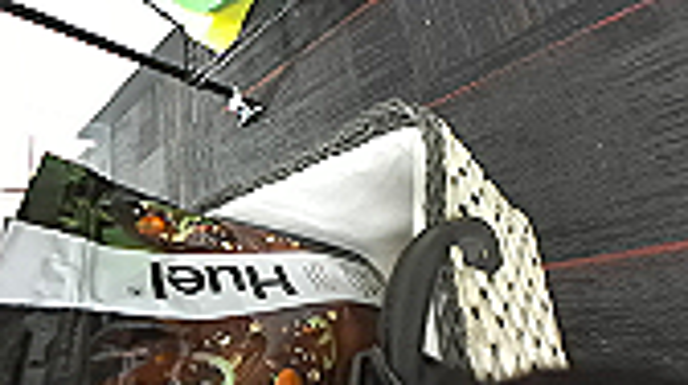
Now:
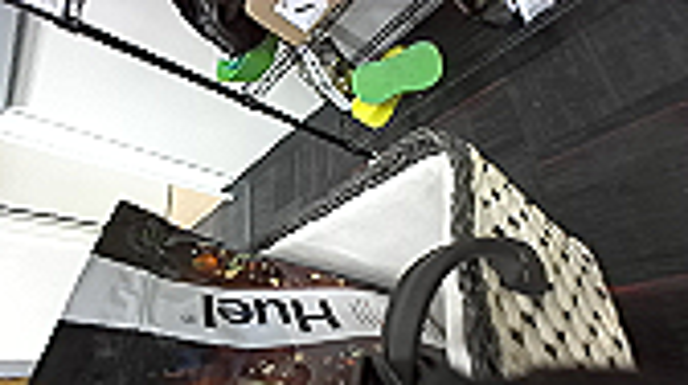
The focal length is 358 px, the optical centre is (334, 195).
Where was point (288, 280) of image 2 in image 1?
[241, 243]
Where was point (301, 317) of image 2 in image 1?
[255, 284]
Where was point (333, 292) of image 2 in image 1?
[288, 256]
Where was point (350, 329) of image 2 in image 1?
[305, 295]
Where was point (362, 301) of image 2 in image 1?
[317, 264]
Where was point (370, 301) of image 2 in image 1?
[325, 264]
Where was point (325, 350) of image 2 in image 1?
[281, 317]
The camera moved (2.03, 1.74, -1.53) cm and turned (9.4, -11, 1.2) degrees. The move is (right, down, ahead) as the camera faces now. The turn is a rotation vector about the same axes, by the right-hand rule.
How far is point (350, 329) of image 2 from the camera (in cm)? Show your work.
In image 1: (305, 295)
Lens distortion: small
Corrected for the turn = (305, 295) rotated by (-9.4, 11, -1.2) degrees = (377, 363)
Parallax in y = 363 - 329 = 34 px
Pixels from centre = 363 - 195 = 168 px
Depth = (focal length * move down - pixels from centre * move ahead) / parallax = (358 * 1.74 - 168 * (-1.53)) / 34 = (622.92 - (-257.04)) / 34 = 879.96 / 34 = 25.9 cm
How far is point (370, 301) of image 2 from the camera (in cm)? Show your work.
In image 1: (325, 264)
Lens distortion: small
Corrected for the turn = (325, 264) rotated by (-9.4, 11, -1.2) degrees = (398, 329)
Parallax in x = 398 - 370 = 28 px
Pixels from centre = 398 - 334 = 64 px
Depth = (focal length * move right - pixels from centre * move ahead) / parallax = (358 * 2.03 - 64 * (-1.53)) / 28 = (726.74 - (-97.92)) / 28 = 824.66 / 28 = 29.5 cm
